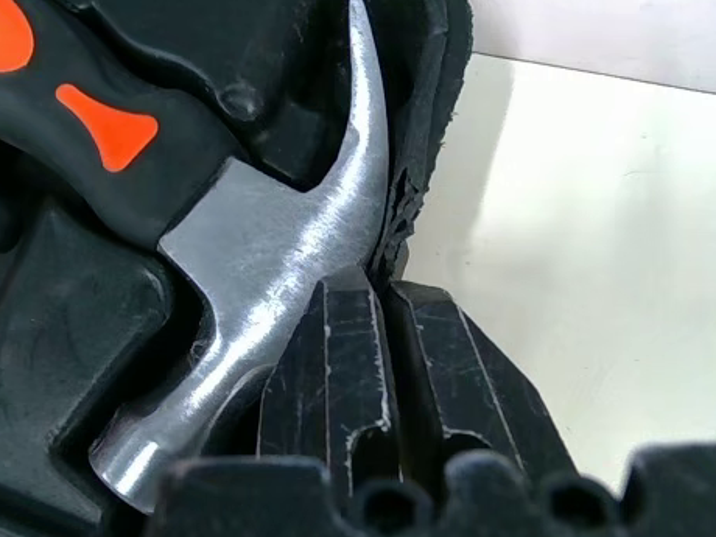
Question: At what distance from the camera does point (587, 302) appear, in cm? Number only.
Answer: 14.6

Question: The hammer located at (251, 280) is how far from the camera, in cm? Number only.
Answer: 11.7

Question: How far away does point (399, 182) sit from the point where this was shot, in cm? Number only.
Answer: 12.7

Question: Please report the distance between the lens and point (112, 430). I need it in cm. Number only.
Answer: 11.2

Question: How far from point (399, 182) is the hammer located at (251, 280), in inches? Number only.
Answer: 1.4

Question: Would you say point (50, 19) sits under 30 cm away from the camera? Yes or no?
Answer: yes

